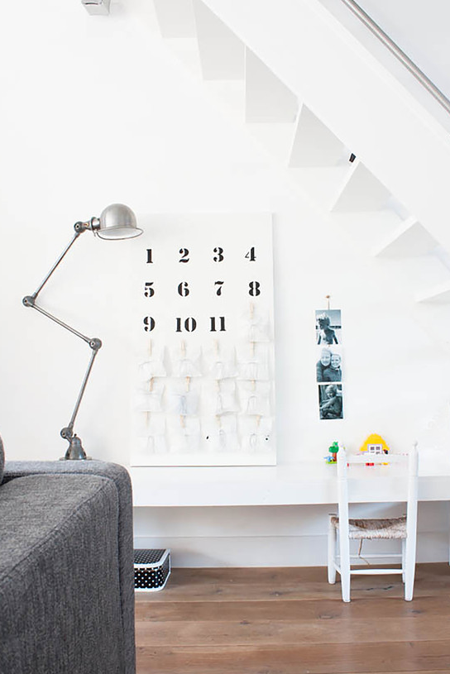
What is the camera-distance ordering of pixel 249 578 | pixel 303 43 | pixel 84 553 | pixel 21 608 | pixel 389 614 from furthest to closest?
pixel 249 578, pixel 389 614, pixel 303 43, pixel 84 553, pixel 21 608

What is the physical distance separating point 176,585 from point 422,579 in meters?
1.13

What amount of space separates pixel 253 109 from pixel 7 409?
186 centimetres

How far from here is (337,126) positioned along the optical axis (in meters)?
2.07

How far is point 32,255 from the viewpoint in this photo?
10.6 ft

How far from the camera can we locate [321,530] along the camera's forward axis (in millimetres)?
3145

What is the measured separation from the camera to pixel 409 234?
2.50 metres

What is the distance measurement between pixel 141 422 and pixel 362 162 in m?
1.67

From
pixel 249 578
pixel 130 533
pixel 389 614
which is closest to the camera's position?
pixel 130 533

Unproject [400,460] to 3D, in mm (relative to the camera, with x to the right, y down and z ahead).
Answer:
(837, 587, 3014)

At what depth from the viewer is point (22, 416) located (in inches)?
126

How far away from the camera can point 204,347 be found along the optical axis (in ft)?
10.4

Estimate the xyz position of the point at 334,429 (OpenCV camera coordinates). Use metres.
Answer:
(0.54, 0.46, 3.15)

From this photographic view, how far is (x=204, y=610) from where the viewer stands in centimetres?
261

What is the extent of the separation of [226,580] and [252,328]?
119 cm

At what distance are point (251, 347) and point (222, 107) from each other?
1.20 metres

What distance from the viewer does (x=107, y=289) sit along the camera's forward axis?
3.21 meters

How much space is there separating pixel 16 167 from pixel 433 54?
7.00ft

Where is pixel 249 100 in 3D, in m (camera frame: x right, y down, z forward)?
(0.10, -1.01, 2.74)

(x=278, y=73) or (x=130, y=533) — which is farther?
(x=278, y=73)

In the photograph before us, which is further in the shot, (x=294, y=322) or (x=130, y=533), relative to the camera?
(x=294, y=322)

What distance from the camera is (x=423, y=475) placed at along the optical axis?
278cm
